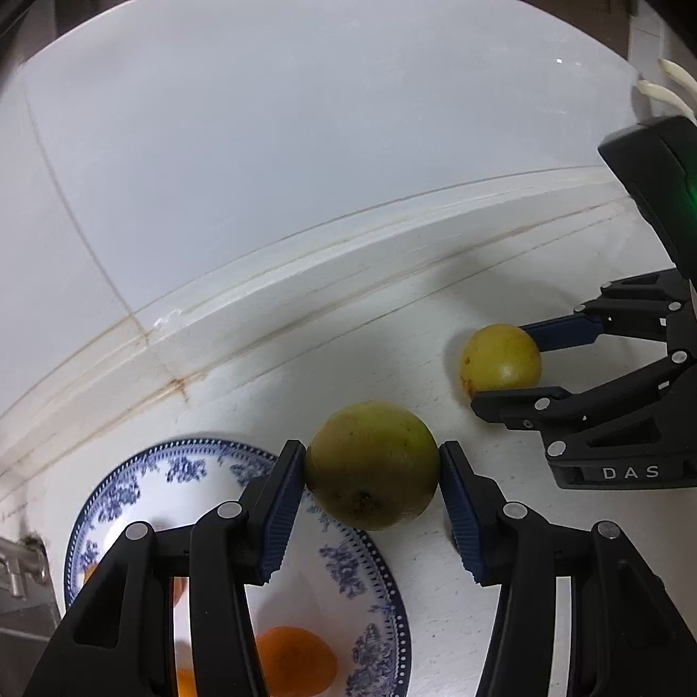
> how wide would u say the large yellow-green fruit @ column 373, row 463 is
(Unit: centimeters) Tell me briefly.
4.3 cm or so.
> Give me the direct distance from the blue-patterned plate @ column 332, row 586 to the large yellow-green fruit @ column 373, row 463. (Unit: centimeters) Tell me briefly.
Around 8.2 cm, point to point.
> Now determine: the large yellow-green fruit @ column 373, row 463 or the blue-patterned plate, which is farther from the camera? Tell me briefly.
The blue-patterned plate, by depth.
